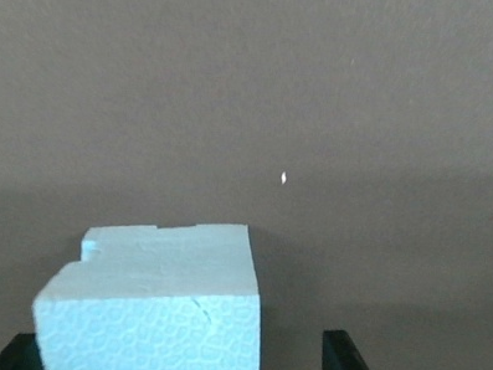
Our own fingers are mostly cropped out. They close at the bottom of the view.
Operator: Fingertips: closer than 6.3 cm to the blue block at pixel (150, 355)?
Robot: yes
